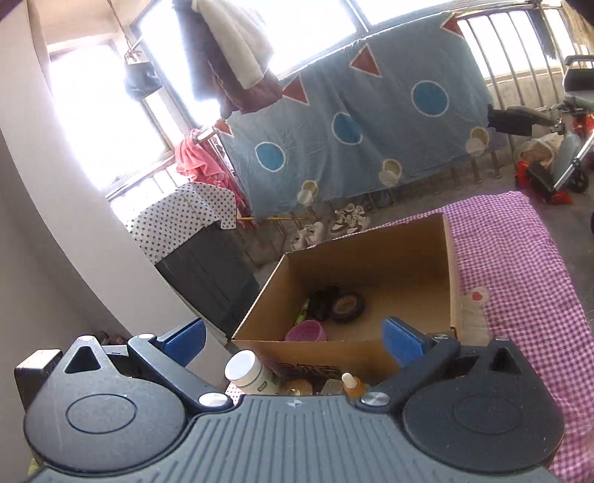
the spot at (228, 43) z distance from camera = 86.1 cm
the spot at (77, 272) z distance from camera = 74.8 cm
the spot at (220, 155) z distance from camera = 183.2 cm
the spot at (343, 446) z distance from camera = 4.3 cm
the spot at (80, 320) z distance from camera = 113.2 cm
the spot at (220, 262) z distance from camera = 139.2 cm
